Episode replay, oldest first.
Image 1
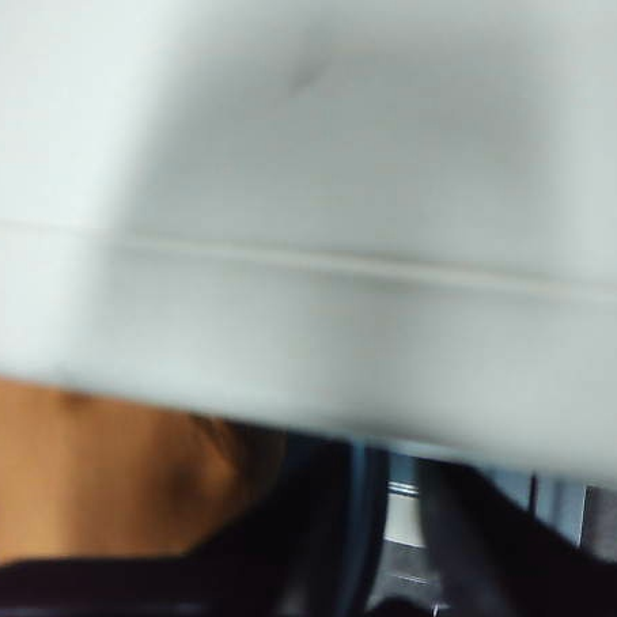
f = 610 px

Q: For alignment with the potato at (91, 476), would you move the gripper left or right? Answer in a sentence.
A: With the gripper as reference, the potato at (91, 476) sits to the left.
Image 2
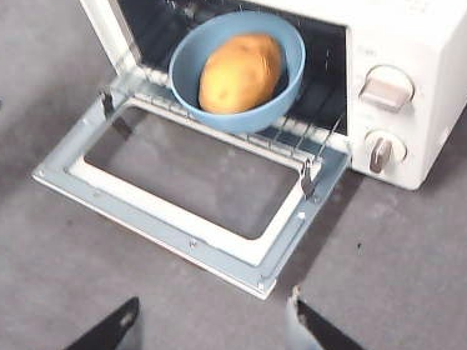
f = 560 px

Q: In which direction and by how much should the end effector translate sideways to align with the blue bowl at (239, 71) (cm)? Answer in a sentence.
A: The lateral move that lines the hand up with the blue bowl at (239, 71) is 2.1cm to the right.
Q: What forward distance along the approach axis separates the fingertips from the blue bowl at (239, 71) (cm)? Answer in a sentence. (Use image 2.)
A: The forward offset of the blue bowl at (239, 71) from the gripper's fingertips along the gripper's pointing direction is 36.9cm.
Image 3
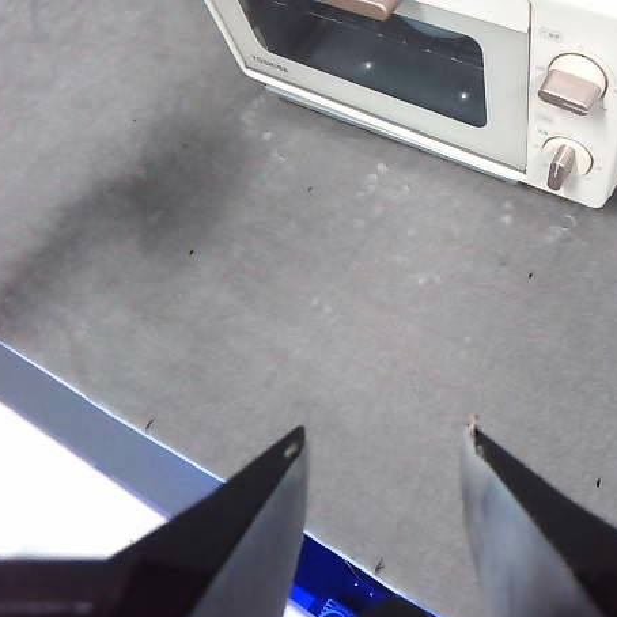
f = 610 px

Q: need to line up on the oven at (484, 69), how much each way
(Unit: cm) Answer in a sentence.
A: To center the oven at (484, 69) on the tool axis, the gripper moves 6.7cm to the right and 8.2cm up.
